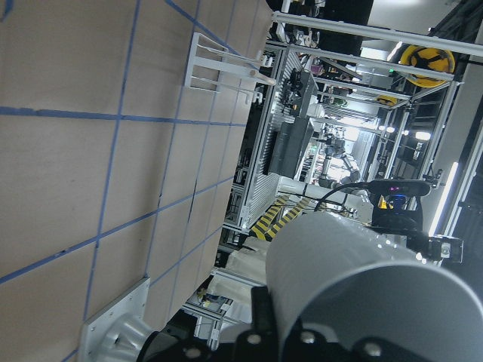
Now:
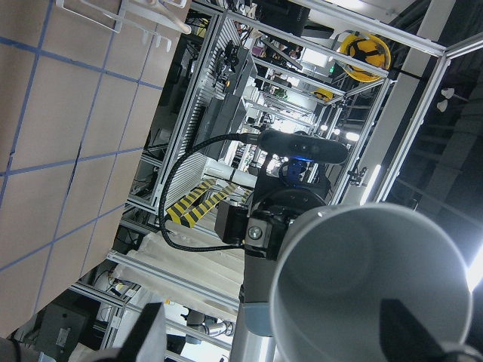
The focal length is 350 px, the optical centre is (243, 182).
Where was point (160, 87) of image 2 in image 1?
[244, 124]
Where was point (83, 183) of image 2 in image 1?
[197, 212]
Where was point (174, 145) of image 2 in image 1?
[253, 169]
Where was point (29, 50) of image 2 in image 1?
[170, 122]
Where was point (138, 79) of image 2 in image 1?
[230, 122]
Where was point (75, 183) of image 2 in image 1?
[192, 213]
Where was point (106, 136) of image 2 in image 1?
[210, 172]
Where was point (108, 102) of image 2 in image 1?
[212, 146]
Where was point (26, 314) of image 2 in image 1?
[163, 320]
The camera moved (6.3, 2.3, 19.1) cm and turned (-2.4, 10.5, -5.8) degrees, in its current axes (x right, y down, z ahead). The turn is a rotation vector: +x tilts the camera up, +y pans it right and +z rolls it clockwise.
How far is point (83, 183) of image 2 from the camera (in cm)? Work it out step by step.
In image 1: (197, 212)
Lens distortion: small
Without the rotation = (197, 212) rotated by (2.4, -10.5, 5.8) degrees = (127, 190)
Shift in x = 127 - 83 = 44 px
Pixels from centre = 127 - 243 = -116 px
Depth = (focal length * move right - pixels from centre * move ahead) / shift = (350 * 6.3 - (-116) * 19.1) / 44 = (2205 - (-2215.6)) / 44 = 4420.6 / 44 = 100.5 cm
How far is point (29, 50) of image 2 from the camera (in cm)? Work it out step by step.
In image 1: (170, 122)
Lens distortion: small
Without the rotation = (170, 122) rotated by (2.4, -10.5, 5.8) degrees = (107, 92)
Shift in x = 107 - 29 = 78 px
Pixels from centre = 107 - 243 = -136 px
Depth = (focal length * move right - pixels from centre * move ahead) / shift = (350 * 6.3 - (-136) * 19.1) / 78 = (2205 - (-2597.6)) / 78 = 4802.6 / 78 = 61.6 cm
